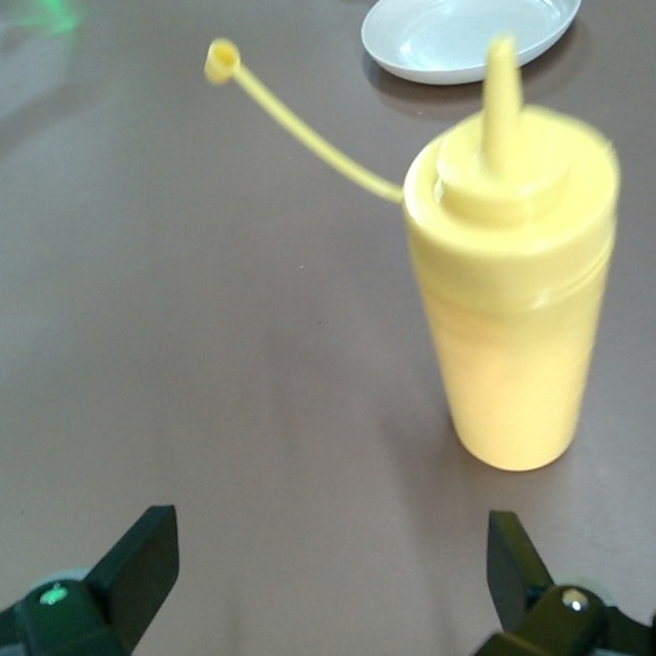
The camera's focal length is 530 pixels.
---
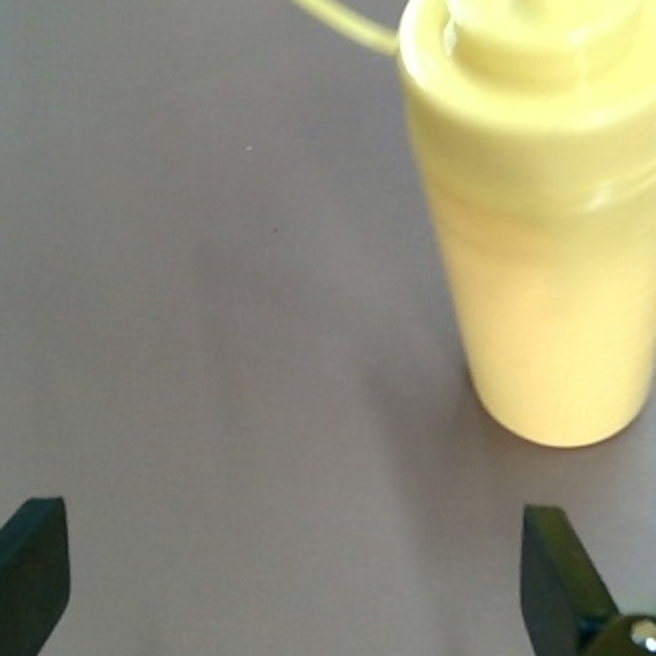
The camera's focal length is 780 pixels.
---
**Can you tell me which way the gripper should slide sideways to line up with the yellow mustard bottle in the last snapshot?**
right

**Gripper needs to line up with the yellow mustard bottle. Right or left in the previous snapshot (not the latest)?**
right

